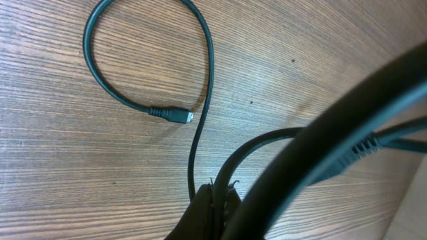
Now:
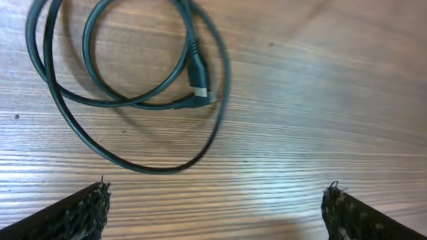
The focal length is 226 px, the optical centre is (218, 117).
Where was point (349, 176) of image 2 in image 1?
[299, 206]
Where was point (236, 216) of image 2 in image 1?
out of view
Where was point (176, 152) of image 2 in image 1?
[159, 198]
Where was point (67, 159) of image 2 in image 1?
[44, 215]
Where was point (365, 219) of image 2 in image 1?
on the gripper
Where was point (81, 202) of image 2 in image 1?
on the gripper
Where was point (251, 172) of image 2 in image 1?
hidden
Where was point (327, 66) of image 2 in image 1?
[290, 118]
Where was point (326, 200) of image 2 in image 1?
on the gripper
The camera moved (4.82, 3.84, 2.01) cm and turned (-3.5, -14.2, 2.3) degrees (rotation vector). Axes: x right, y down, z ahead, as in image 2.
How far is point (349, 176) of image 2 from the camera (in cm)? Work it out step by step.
In image 1: (299, 206)
Lens distortion: small
With the camera's turn undone = (299, 206) rotated by (3.5, 14.2, -2.3) degrees = (371, 196)
Shift in x = 371 - 349 = 22 px
Pixels from centre = 371 - 218 = 153 px
Depth = (focal length * move right - pixels from centre * move ahead) / shift = (226 * 4.82 - 153 * 2.01) / 22 = (1089.32 - 307.53) / 22 = 781.79 / 22 = 35.5 cm
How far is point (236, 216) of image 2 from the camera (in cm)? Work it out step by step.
In image 1: out of view, so can't triangulate
Depth ≈ 30.8 cm
